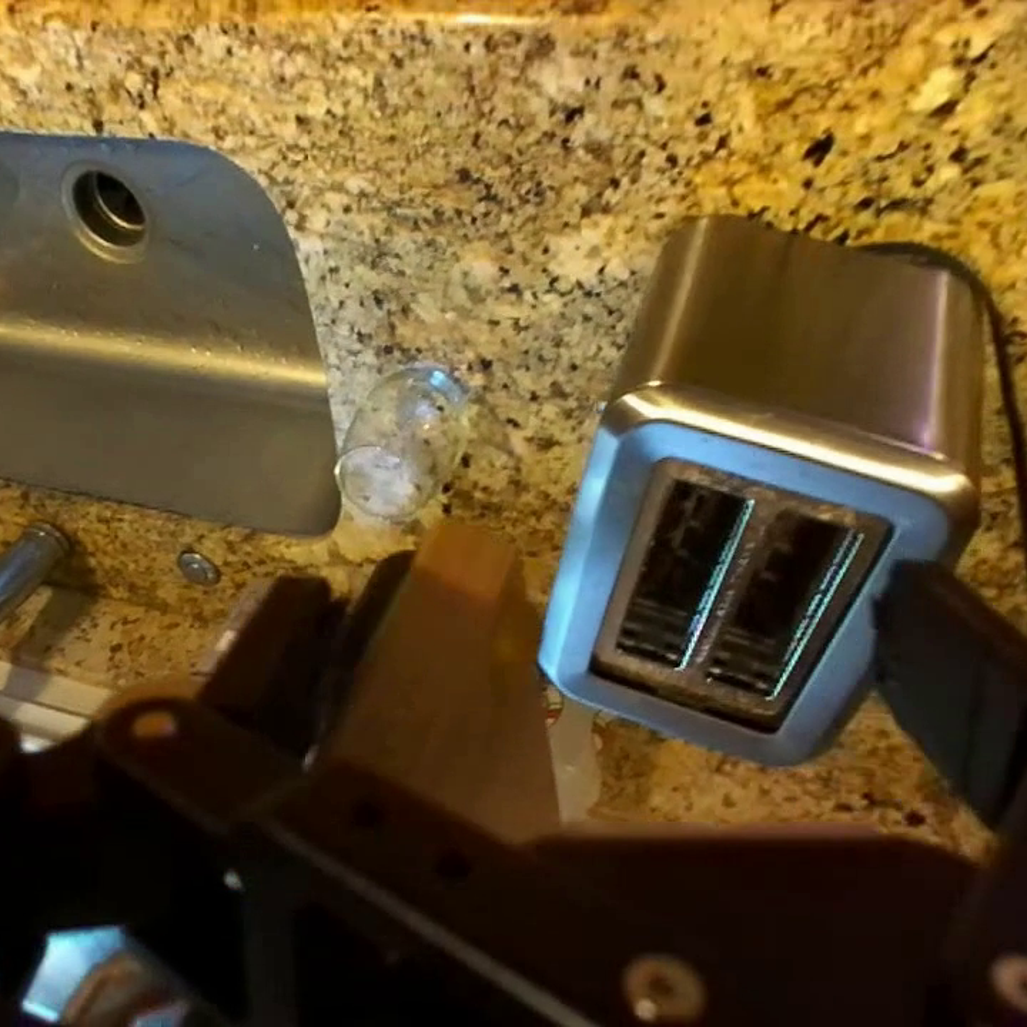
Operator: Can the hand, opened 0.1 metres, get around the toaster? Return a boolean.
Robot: false
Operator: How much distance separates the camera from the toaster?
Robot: Its depth is about 0.508 metres.
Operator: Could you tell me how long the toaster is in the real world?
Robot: Approximately 0.313 metres.
